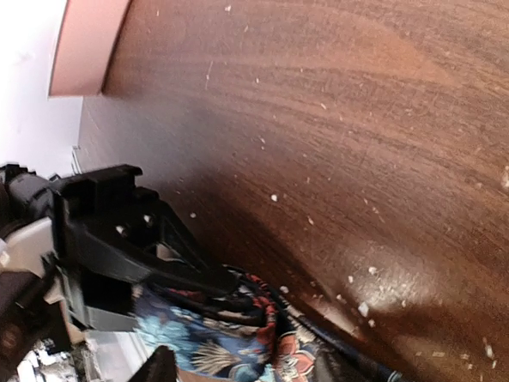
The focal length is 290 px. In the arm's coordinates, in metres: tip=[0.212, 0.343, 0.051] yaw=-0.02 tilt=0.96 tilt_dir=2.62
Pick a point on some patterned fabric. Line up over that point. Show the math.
Patterned fabric: at (246, 336)
Where the gripper would land: (300, 334)
Gap right in the image ≈ -0.012 m
Gap up in the image ≈ 0.002 m
Image right, in the arm's axes = (cos(yaw), sin(yaw)) = (cos(-0.02), sin(-0.02)) = (1.000, -0.020)
Image up, in the arm's axes = (-sin(yaw), cos(yaw)) = (0.020, 1.000)
Move = gap right × image right + gap up × image up = -0.012 × (1.000, -0.020) + 0.002 × (0.020, 1.000) = (-0.012, 0.002) m
Goal = tip + move = (0.212, 0.343) + (-0.012, 0.002) = (0.200, 0.345) m
Length of the move = √((-0.012)² + 0.002²) = 0.012 m
Already lined up (within 0.02 m)? 0.012 < 0.02, so yes
